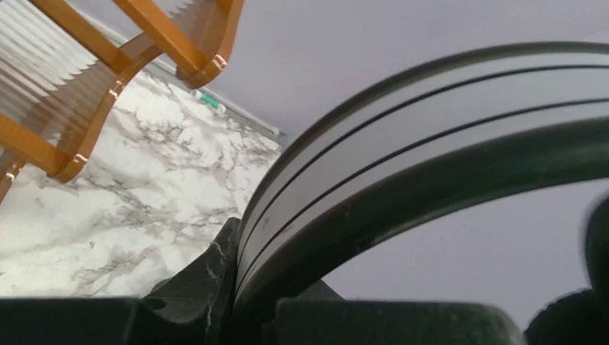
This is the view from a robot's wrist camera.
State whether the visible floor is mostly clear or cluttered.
mostly clear

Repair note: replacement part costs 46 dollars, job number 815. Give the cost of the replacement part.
The replacement part costs 46 dollars.

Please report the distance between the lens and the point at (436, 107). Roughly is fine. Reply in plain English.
The photo places the point at (436, 107) at a depth of 8 centimetres.

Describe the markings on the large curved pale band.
thin dark lines along its length

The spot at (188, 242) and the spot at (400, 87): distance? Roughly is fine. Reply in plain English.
Between the spot at (188, 242) and the spot at (400, 87), the distance is 58 centimetres.

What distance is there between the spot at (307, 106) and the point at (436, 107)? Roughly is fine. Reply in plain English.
The vector from the spot at (307, 106) to the point at (436, 107) has a length of 80 centimetres.

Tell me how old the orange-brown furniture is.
The photo can't show how old the furniture is.

